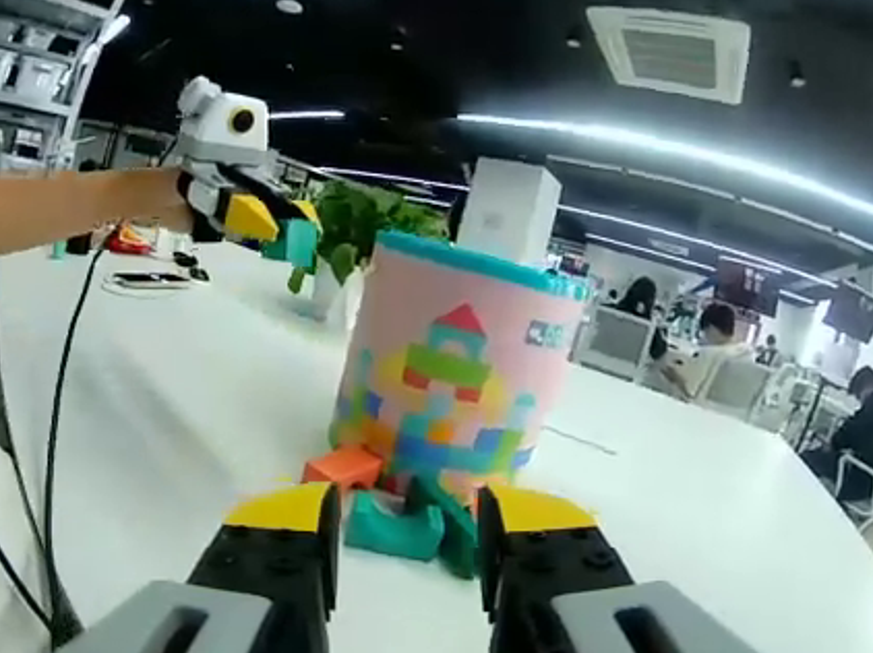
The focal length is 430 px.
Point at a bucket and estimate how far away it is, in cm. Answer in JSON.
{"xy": [456, 364], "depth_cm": 31.1}
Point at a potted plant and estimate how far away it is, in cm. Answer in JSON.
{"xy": [354, 211], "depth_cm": 77.2}
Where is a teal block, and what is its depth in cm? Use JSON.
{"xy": [406, 536], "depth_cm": 24.9}
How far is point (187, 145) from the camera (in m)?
0.34
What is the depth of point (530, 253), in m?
5.58
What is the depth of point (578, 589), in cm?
5.8
